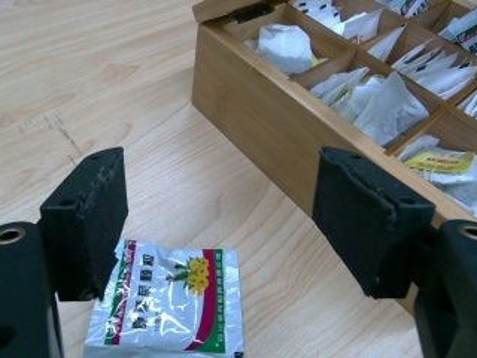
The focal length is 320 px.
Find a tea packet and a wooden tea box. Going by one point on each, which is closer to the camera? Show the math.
Tea packet: at (167, 313), depth ≈ 17.4 cm
Wooden tea box: at (258, 102), depth ≈ 21.4 cm
Compare the depths: 17.4 < 21.4
Closer to the camera: tea packet
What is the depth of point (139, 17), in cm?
35.9
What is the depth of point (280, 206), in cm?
23.2
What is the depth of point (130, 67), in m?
0.307
